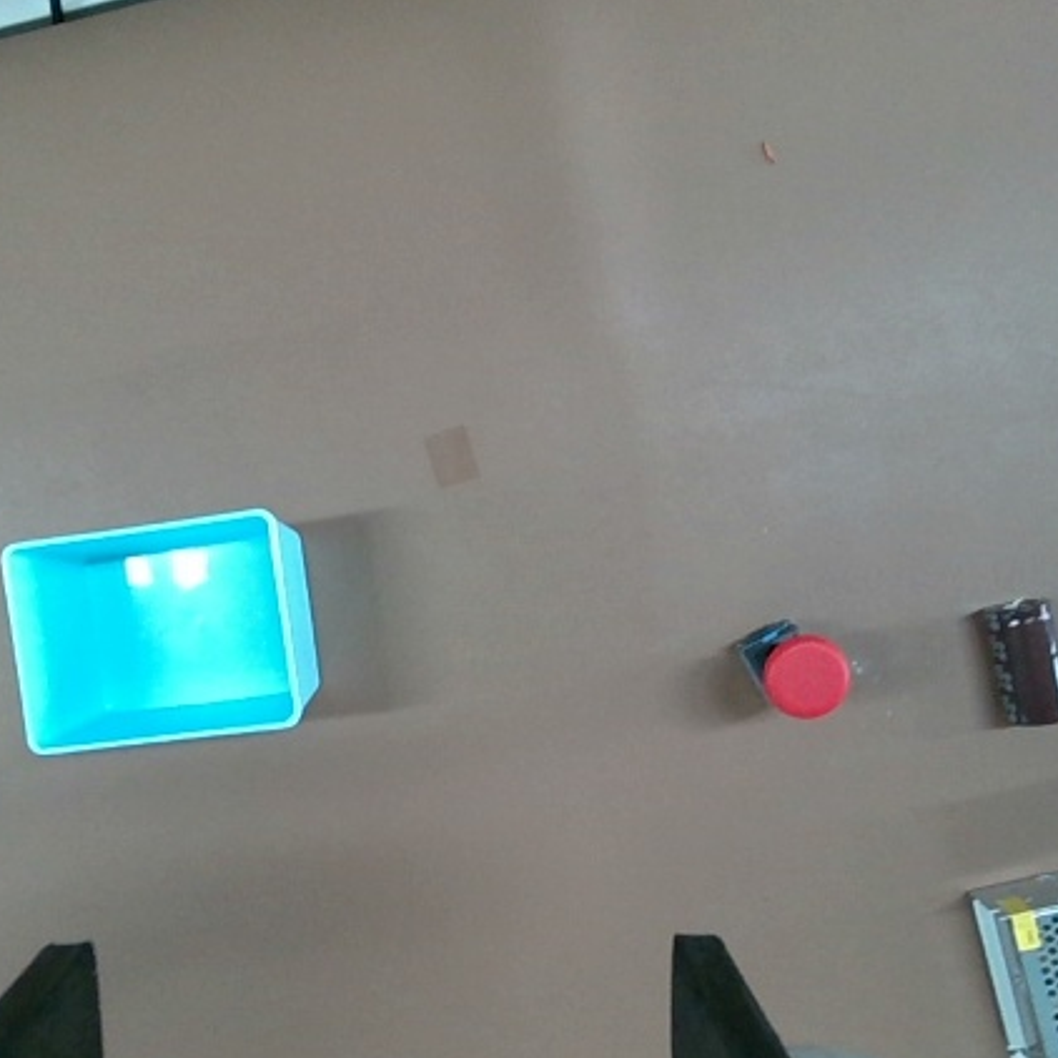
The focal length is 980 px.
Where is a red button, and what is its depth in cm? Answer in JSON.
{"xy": [808, 665], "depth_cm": 44.8}
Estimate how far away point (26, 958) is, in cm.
57.6
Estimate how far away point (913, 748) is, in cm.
51.7
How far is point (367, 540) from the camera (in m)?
0.542
